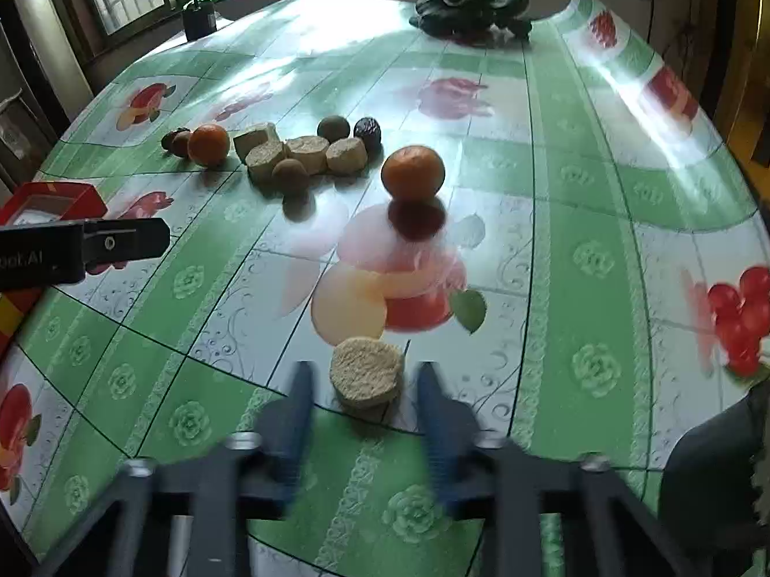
(1) if the fingers only open to 4 cm, is the pale round slice near (367, 366) narrow enough for them? Return JSON.
Solution: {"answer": true}
(2) Is the width of the brown round fruit near (415, 170) shorter than 8 cm? Return JSON.
Solution: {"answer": true}
(3) Which direction in the image, down or up, should the pale round slice near (367, 366) be moved toward the brown round fruit near (415, 170)? Return JSON.
Solution: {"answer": "up"}
